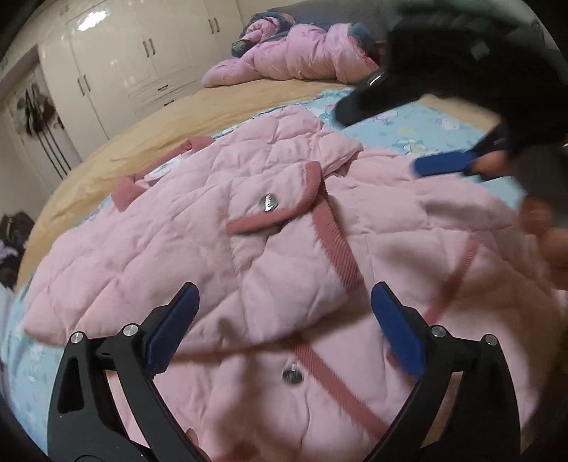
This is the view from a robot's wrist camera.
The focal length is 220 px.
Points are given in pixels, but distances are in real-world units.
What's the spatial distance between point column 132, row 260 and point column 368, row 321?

approximately 196 mm

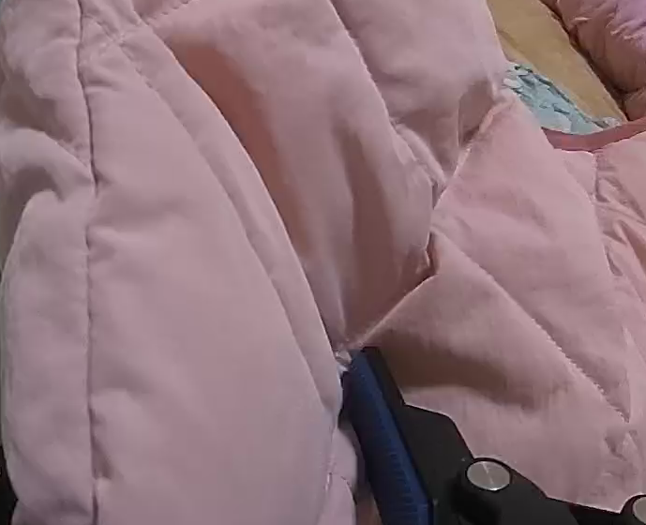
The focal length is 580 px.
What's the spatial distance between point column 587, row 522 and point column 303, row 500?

approximately 44 mm

